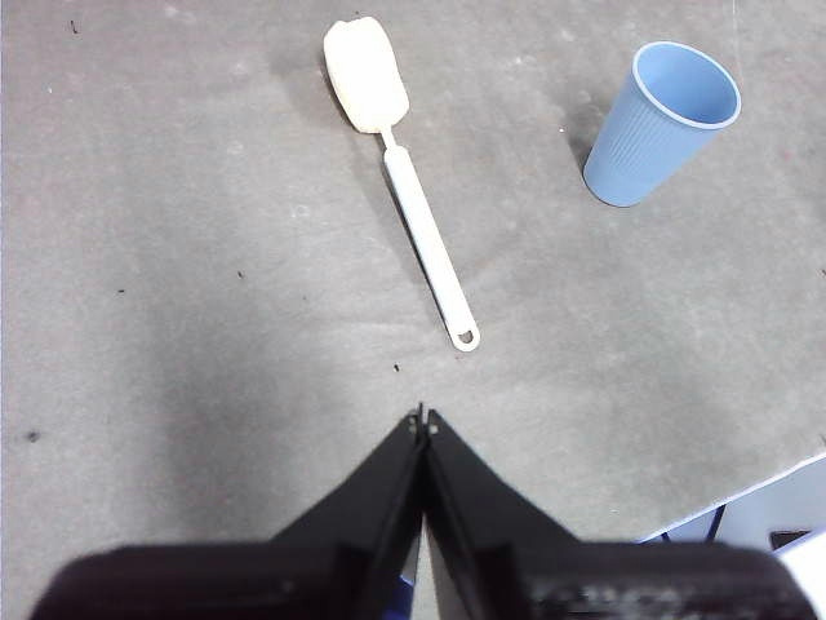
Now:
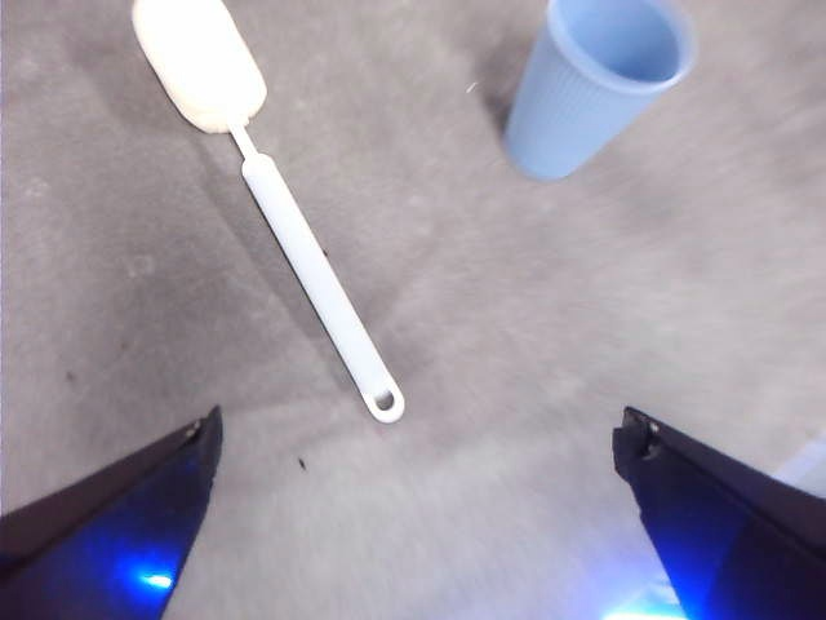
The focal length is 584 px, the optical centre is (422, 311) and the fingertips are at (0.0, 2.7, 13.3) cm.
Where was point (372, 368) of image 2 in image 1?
[460, 311]
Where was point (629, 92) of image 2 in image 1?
[689, 123]
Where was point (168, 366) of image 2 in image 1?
[309, 281]
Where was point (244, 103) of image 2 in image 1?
[392, 114]
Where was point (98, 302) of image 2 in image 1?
[267, 230]
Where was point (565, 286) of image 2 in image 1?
[620, 285]
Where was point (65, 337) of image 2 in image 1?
[240, 248]
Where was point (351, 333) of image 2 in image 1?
[448, 280]
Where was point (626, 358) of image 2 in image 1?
[663, 347]
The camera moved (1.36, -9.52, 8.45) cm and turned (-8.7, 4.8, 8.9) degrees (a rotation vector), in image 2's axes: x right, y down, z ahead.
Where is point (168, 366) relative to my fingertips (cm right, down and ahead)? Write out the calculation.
In image 1: (309, 281)
Lens distortion: small
Corrected for the turn = (309, 281) rotated by (8.7, -4.8, -8.9) degrees = (244, 212)
Disparity in y = 212 - 366 = -154 px
Pixels from centre = 212 - 311 = -99 px
Depth = (focal length * move down - pixels from centre * move ahead) / disparity = (584 * (-9.52) - (-99) * 8.45) / (-154) = (-5559.68 - (-836.55)) / (-154) = -4723.13 / (-154) = 30.7 cm
Right of the camera = (x - centre x) * depth / focal length = (168 - 422) * 30.7 / 584 = -13.4 cm
Down from the camera = (y - centre y) * depth / focal length = (366 - 311) * 30.7 / 584 = 2.9 cm
Offset = (right, down, depth) - fingertips = (-13.4, 2.9, 30.7) - (0.0, 2.7, 13.3) = (-13.4, 0.2, 17.4) cm
Between the fingers? no
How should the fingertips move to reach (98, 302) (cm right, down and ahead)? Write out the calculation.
In image 1: (267, 230)
Lens distortion: small
Corrected for the turn = (267, 230) rotated by (8.7, -4.8, -8.9) degrees = (189, 164)
Disparity in y = 164 - 302 = -138 px
Pixels from centre = 164 - 311 = -147 px
Depth = (focal length * move down - pixels from centre * move ahead) / disparity = (584 * (-9.52) - (-147) * 8.45) / (-138) = (-5559.68 - (-1242.15)) / (-138) = -4317.53 / (-138) = 31.3 cm
Right of the camera ~ -17.2 cm
Down from the camera ~ -0.4 cm
Offset = (right, down, depth) - fingertips = (-17.2, -0.4, 31.3) - (0.0, 2.7, 13.3) = (-17.2, -3.1, 18.0) cm
Between the fingers? no
